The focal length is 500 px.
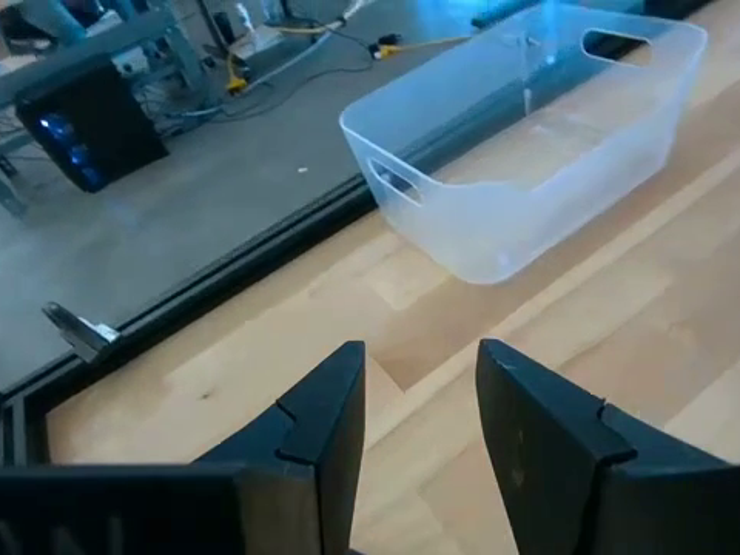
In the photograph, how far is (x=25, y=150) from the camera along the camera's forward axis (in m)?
2.88

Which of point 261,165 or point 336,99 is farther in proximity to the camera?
point 336,99

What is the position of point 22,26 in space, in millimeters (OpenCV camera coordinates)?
(-1689, -1217, 2422)

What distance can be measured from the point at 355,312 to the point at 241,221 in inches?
72.24

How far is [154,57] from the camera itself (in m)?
2.88

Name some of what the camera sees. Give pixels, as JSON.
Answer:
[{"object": "clear bin", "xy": [538, 139]}]

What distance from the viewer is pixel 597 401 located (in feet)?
0.24

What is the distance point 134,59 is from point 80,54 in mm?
401

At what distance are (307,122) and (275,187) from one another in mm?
538

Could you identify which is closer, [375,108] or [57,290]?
[375,108]

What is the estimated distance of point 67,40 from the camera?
2.47 m

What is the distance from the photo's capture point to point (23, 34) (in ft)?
7.96

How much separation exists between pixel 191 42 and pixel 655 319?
352.5 cm

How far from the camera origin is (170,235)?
212.5 cm

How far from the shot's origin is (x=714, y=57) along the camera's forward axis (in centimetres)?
41.6

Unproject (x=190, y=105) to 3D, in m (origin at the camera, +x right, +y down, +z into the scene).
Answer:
(-1.053, -1.008, 2.932)

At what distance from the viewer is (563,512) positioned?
0.210 ft

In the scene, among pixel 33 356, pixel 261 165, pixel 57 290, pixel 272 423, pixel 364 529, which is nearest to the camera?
pixel 272 423
